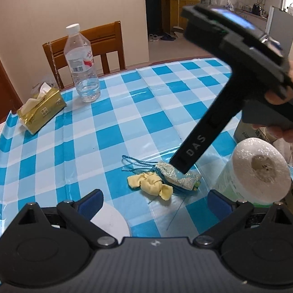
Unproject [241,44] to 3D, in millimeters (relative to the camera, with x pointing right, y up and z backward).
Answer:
(55, 62, -74)

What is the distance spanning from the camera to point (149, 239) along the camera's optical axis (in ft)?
0.20

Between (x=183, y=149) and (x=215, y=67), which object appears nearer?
(x=183, y=149)

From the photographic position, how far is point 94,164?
1.075ft

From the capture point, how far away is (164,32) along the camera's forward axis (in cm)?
315.4

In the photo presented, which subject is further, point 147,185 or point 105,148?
point 105,148

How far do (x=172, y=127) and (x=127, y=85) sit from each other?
8.52 inches

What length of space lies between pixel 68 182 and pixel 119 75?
388mm

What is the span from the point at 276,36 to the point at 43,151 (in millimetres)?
2476

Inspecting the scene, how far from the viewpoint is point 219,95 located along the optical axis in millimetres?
117

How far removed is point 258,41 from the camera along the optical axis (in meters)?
0.08

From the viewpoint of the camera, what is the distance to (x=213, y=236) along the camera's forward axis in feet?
0.20

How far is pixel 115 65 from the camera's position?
1969mm

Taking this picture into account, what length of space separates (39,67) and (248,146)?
2.17 metres

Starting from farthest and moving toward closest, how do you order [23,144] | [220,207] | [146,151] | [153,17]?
[153,17] → [23,144] → [146,151] → [220,207]

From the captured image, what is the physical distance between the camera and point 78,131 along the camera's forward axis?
38.9cm

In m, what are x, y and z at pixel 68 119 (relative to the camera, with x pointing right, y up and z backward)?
(-0.214, 0.075, -0.419)

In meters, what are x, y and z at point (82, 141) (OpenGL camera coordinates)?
(-0.147, 0.012, -0.368)

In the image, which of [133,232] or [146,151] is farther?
[146,151]

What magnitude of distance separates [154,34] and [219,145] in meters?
3.63

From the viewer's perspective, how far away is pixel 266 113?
5.23 inches

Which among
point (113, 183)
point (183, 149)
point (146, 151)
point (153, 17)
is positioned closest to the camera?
point (183, 149)

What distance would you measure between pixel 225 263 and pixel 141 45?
226.3cm
